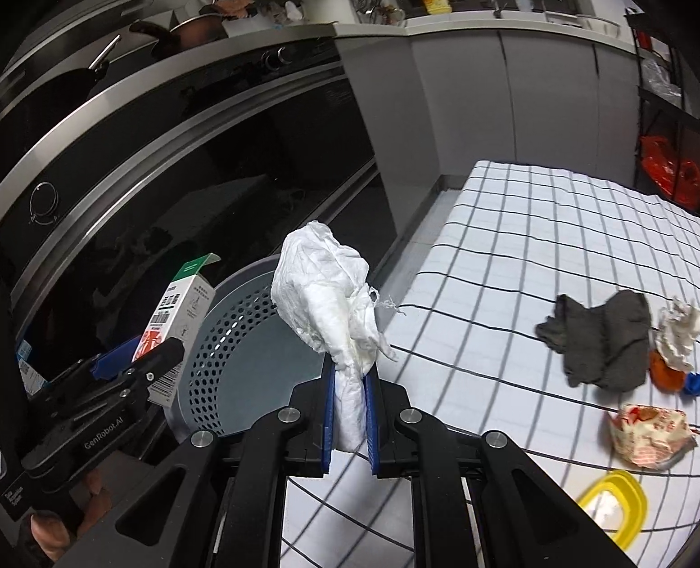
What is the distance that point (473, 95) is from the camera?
79.1 cm

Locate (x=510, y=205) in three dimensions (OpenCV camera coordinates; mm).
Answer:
(219, -110, 322)

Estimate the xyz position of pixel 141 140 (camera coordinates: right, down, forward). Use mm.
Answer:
(-286, -203, 262)

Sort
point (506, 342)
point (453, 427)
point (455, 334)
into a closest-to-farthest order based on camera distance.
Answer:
point (453, 427)
point (506, 342)
point (455, 334)

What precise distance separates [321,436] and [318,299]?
0.06 m

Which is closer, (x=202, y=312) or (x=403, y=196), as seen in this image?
(x=202, y=312)

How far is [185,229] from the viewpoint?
1.175 feet

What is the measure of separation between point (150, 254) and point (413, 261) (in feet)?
2.59

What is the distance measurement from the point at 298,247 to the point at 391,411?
0.292ft

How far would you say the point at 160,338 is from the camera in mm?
154

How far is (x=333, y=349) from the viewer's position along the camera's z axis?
0.10 metres

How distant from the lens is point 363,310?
0.11m

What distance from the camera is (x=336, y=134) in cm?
57.5

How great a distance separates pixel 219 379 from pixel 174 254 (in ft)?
0.65

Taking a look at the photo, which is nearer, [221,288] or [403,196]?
[221,288]

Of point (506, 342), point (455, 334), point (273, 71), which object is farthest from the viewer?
point (273, 71)

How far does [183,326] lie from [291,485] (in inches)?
5.69

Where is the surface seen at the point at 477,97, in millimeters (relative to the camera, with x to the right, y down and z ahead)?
(479, -712, 790)

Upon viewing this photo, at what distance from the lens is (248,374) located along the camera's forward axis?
369mm

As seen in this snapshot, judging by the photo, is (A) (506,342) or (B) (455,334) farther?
(B) (455,334)

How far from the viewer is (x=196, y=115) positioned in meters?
0.31

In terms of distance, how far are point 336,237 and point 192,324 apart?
1.664 ft

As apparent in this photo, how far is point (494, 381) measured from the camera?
183 millimetres
